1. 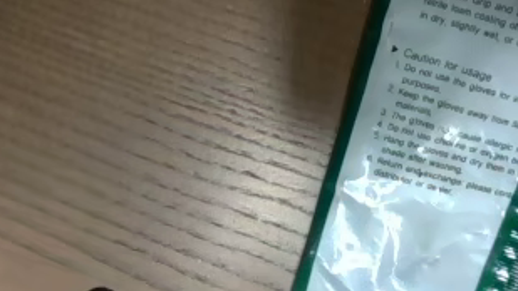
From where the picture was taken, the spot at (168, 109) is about 7 inches away.
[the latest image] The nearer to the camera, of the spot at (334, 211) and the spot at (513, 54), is the spot at (513, 54).
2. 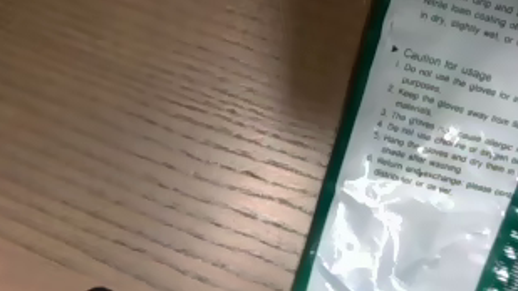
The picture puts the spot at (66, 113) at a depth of 7 inches.
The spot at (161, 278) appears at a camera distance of 8 inches.
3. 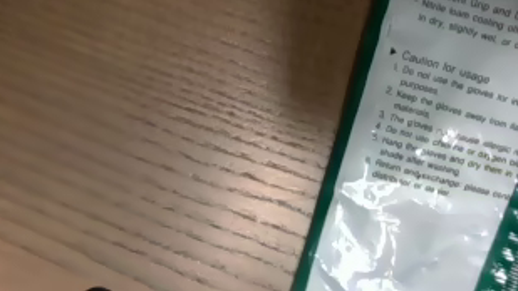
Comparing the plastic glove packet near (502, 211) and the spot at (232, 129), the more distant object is the spot at (232, 129).
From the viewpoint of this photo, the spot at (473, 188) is 6 inches away.
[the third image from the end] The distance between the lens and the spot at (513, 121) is 6 inches.
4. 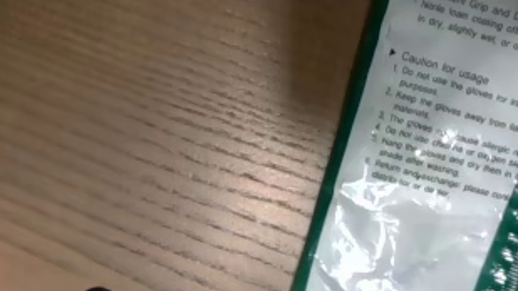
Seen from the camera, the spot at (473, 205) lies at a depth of 6 inches.
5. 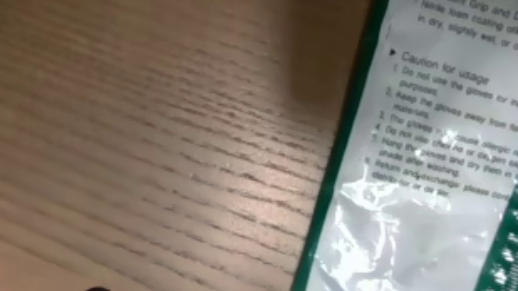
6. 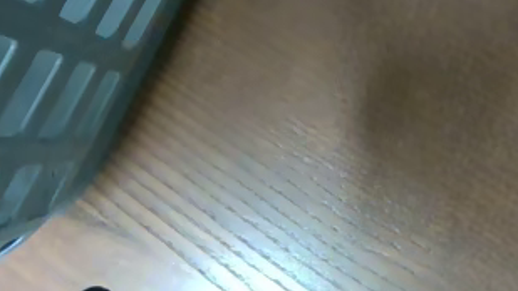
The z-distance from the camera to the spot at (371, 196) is 9 inches.
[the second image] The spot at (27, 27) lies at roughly 7 inches from the camera.
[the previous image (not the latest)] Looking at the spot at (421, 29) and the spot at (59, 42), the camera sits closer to the spot at (421, 29).
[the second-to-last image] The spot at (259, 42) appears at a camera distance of 6 inches.
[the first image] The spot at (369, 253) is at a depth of 6 inches.
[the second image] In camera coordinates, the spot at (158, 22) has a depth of 7 inches.
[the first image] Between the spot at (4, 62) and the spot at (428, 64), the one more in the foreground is the spot at (428, 64).
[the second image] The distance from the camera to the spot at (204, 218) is 7 inches.
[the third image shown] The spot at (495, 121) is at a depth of 6 inches.
